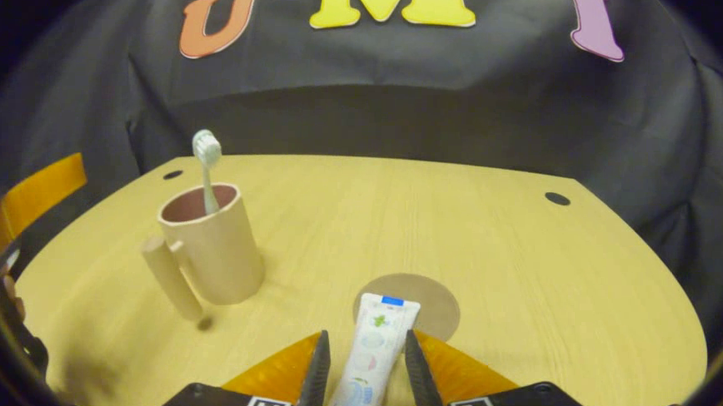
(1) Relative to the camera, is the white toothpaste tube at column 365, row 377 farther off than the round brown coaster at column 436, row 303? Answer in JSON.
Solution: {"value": false}
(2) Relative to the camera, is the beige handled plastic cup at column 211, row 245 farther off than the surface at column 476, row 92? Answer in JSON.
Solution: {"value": false}
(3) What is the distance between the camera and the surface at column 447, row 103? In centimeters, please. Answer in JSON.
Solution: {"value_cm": 49.1}
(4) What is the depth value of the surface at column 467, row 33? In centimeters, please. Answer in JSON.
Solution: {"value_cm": 40.5}
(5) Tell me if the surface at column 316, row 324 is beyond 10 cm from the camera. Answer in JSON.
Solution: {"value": true}
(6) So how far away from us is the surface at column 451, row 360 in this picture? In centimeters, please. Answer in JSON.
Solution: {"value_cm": 9.7}
